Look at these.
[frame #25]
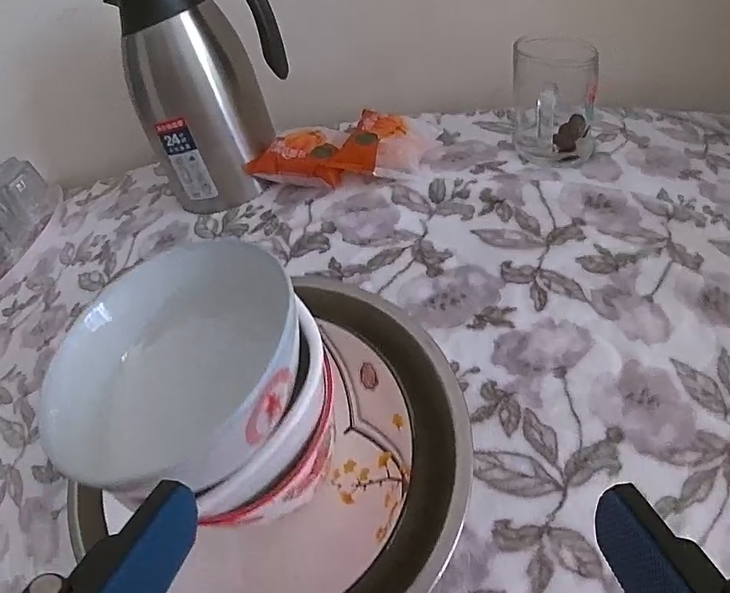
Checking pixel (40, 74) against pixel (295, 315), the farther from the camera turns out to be pixel (40, 74).
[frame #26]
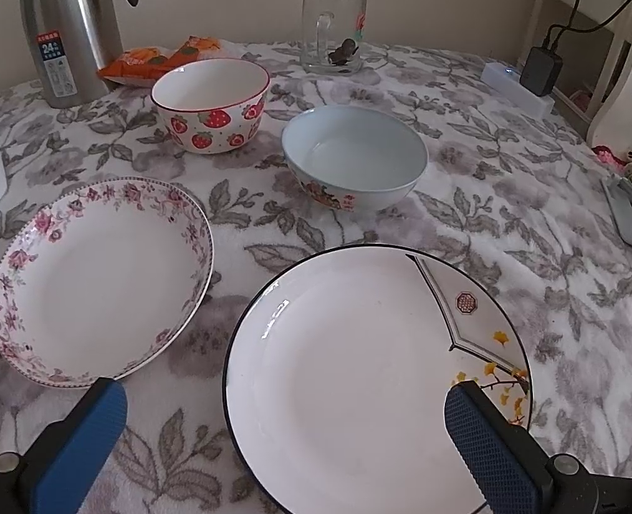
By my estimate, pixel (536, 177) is 36.6 cm from the camera.
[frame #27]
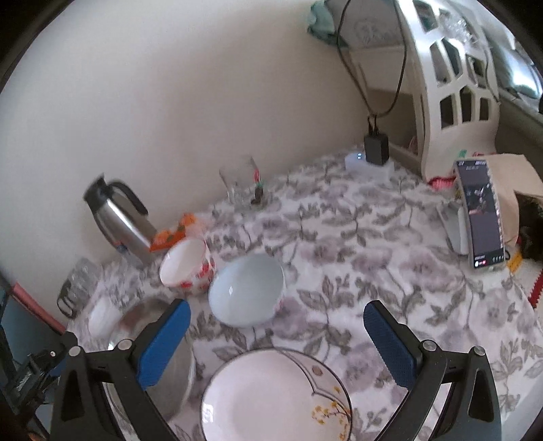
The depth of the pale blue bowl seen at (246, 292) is 30.7 cm.
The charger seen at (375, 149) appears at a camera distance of 35.6 cm.
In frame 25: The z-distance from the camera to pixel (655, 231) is 34.9 cm.
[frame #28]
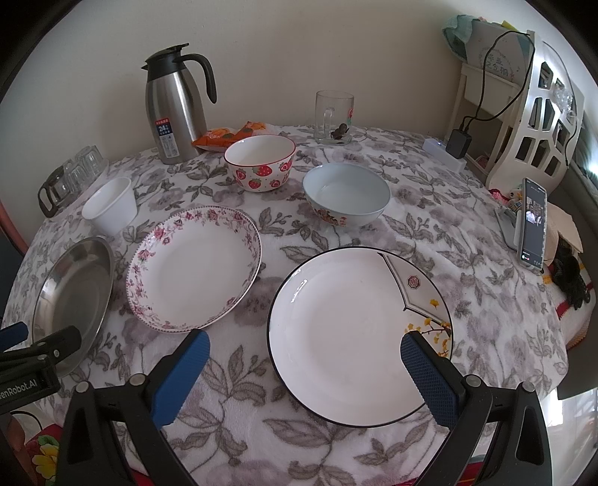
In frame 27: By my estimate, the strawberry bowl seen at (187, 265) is 40.5 cm from the camera.
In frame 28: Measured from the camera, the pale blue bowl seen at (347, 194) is 31.2 cm away.
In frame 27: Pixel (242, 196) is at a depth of 43.0 cm.
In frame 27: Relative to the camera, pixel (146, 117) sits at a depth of 40.4 cm.
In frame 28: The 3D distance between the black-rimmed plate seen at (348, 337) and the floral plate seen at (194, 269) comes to 19.3 cm.
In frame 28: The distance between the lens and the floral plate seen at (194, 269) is 25.9 cm.
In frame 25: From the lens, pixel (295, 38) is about 50.8 cm away.
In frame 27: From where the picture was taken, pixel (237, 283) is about 31.4 cm away.
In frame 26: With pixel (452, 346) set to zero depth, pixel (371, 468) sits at -4.6 cm.
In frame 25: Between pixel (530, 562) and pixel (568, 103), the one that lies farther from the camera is pixel (568, 103).
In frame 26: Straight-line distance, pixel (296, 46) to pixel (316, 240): 38.8 cm.
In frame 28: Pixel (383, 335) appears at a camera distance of 21.4 cm.
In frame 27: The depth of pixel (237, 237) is 42.9 cm.
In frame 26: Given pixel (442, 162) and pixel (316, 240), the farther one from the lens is pixel (442, 162).
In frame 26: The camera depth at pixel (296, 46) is 52.0 cm.
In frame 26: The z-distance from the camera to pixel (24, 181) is 31.7 cm.
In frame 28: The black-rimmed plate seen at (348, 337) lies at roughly 21.6 cm from the camera.
